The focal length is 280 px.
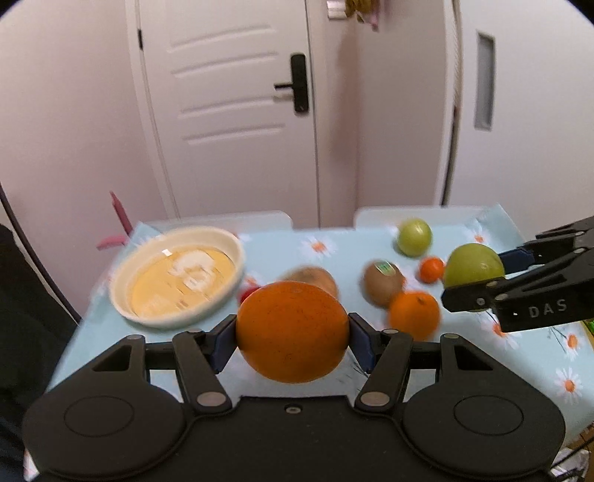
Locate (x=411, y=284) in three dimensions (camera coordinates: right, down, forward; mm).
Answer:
(156, 37, 342)

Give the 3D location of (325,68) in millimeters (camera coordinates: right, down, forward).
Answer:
(137, -803, 970)

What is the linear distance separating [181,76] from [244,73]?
29.6 centimetres

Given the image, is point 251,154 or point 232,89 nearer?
point 232,89

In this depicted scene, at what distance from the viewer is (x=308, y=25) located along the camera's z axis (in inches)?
33.43

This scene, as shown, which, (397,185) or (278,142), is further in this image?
(278,142)

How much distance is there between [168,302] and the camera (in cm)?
33.9

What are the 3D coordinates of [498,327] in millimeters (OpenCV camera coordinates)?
(252, 86, 265)

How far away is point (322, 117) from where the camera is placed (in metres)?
1.110

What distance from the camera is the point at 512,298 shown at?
101mm

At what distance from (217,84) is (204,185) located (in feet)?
1.687

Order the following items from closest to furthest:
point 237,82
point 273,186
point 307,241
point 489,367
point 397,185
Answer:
point 489,367 < point 307,241 < point 397,185 < point 237,82 < point 273,186

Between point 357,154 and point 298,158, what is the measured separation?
10.97 inches

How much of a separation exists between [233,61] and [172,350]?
4.103ft

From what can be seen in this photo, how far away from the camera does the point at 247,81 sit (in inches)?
39.96

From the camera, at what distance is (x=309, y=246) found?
42.5cm

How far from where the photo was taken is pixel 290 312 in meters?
0.121

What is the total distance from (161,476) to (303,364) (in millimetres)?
88

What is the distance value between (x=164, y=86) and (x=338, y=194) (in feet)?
3.314

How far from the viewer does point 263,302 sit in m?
0.127

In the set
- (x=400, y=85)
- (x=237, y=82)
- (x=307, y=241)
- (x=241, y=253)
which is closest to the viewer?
(x=241, y=253)

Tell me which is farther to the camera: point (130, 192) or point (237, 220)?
point (130, 192)

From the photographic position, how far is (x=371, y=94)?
2.682ft
